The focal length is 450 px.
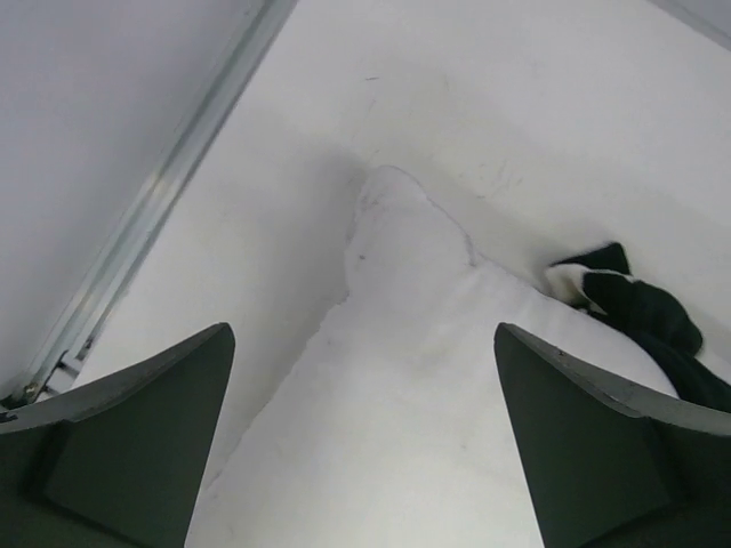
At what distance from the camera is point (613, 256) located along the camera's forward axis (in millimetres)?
432

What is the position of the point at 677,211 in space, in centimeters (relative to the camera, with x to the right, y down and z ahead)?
(31.0, -6.6, 42.9)

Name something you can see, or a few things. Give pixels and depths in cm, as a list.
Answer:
- metal frame post [170, 194]: 47.0 cm

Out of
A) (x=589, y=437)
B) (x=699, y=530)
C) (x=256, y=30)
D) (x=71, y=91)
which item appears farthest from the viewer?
(x=256, y=30)

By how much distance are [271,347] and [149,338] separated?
0.13 m

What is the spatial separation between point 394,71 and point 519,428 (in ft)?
1.33

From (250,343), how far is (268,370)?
0.03 m

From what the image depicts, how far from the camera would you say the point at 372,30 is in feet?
1.46

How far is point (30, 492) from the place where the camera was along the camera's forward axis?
0.06 meters

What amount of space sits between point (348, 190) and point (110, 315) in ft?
0.94

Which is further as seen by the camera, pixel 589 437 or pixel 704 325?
pixel 704 325

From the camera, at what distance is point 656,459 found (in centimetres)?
6.6

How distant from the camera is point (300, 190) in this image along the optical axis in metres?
0.45

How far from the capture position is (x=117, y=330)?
0.47 m

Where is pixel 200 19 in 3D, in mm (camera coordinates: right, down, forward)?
(-150, -242, 415)

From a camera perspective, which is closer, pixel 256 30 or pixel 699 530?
pixel 699 530

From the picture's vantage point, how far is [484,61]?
438mm

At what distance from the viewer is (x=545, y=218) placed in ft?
1.43
